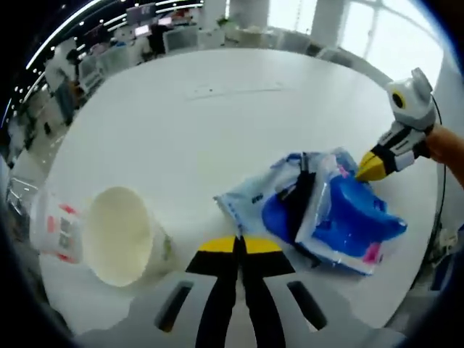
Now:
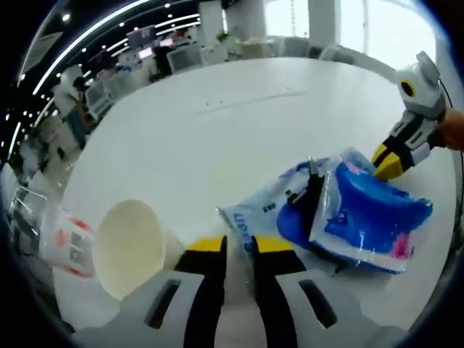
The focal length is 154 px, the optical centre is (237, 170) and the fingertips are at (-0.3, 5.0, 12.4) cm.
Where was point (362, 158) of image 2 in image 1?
[350, 159]
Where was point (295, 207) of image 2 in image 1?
[283, 203]
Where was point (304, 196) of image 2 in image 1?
[293, 192]
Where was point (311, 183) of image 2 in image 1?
[301, 179]
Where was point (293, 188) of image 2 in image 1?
[282, 181]
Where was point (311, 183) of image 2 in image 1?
[301, 180]
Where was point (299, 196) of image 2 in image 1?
[288, 192]
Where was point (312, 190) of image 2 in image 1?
[301, 187]
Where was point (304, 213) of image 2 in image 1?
[288, 208]
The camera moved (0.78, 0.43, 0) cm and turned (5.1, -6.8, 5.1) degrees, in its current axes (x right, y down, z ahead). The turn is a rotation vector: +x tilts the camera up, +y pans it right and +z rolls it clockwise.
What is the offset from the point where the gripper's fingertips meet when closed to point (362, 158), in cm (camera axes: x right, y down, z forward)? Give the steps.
Match in image 1: (350, 159)
Lens distortion: too large to triangulate
Estimated depth: about 16.6 cm
Right of the camera: about 17.9 cm
Down from the camera: about -1.7 cm
Offset = (right, down, depth) - fingertips = (17.9, -1.7, 16.6) - (-0.3, 5.0, 12.4) = (18.2, -6.7, 4.2) cm
Between the fingers? no
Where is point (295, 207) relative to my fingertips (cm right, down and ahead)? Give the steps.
Match in image 1: (283, 203)
Lens distortion: too large to triangulate
Estimated depth: about 14.1 cm
Right of the camera: about 5.7 cm
Down from the camera: about 3.7 cm
Offset = (right, down, depth) - fingertips = (5.7, 3.7, 14.1) - (-0.3, 5.0, 12.4) = (6.0, -1.3, 1.7) cm
Between the fingers? no
